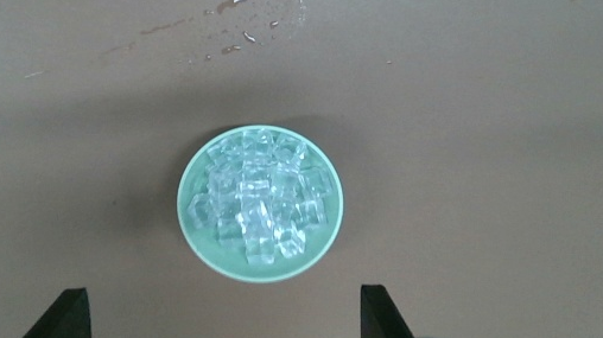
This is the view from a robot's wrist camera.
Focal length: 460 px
> Along the gripper's pointing direction, how far is the fingertip plane from the bowl at x=191, y=210? Reply in plain English.
20.9 centimeters along the approach axis.
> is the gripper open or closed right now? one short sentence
the gripper is open.
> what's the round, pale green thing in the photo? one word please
bowl
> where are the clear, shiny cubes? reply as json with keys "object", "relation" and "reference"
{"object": "clear cubes", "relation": "in", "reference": "pale green bowl"}
> How far am I from the spot at x=259, y=198, measured at the fingertips? Reply in plain English.
Roughly 22.0 centimeters.
